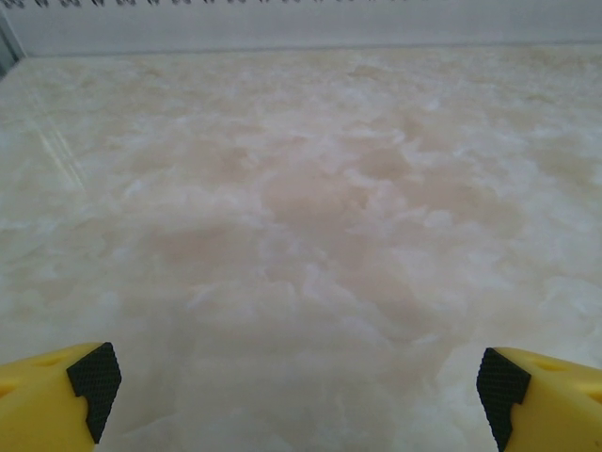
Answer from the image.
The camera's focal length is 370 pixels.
From the lens, the surface at x=584, y=161 is about 0.272 m away.
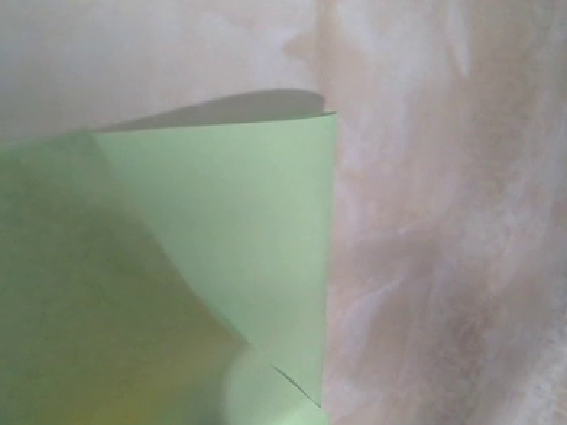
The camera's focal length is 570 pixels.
From the lens, the surface at x=28, y=220 is about 0.061 m away.
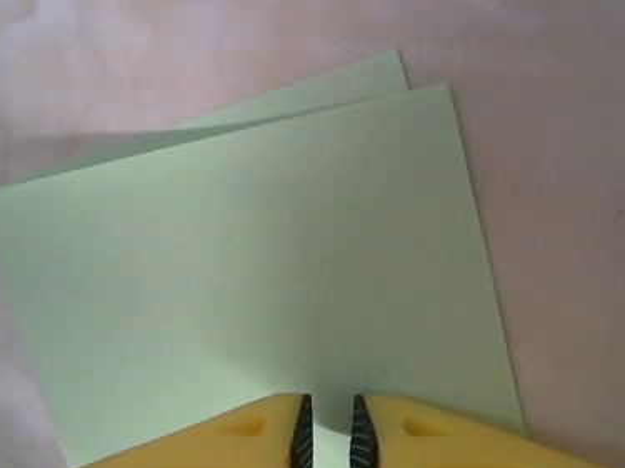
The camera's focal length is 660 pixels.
From the lens, the surface at x=9, y=433 is about 0.165 m away.
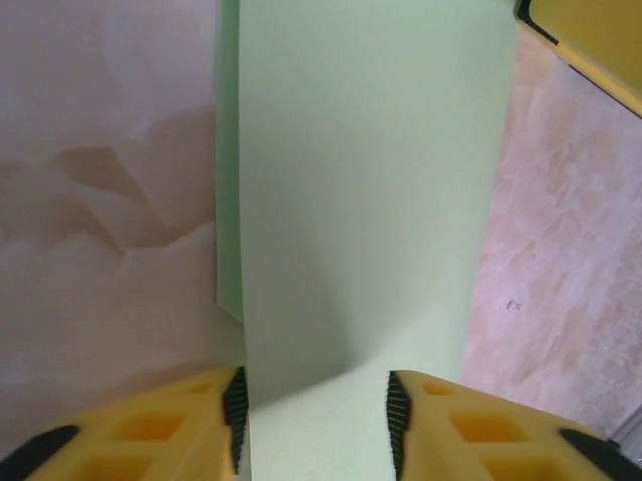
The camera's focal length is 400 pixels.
From the lens, the surface at x=106, y=263 is about 0.076 m away.
